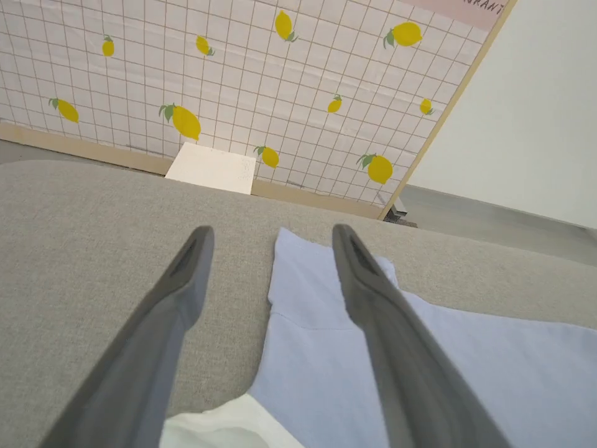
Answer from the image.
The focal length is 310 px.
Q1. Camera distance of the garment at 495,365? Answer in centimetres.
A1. Approx. 31.9cm

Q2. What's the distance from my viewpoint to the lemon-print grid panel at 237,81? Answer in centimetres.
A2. Approx. 75.4cm

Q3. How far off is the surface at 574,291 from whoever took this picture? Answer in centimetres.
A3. Approx. 48.1cm

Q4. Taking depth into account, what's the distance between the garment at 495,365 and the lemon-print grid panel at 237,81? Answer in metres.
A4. Approx. 0.753m

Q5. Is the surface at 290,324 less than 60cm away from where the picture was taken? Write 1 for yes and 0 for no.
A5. 1

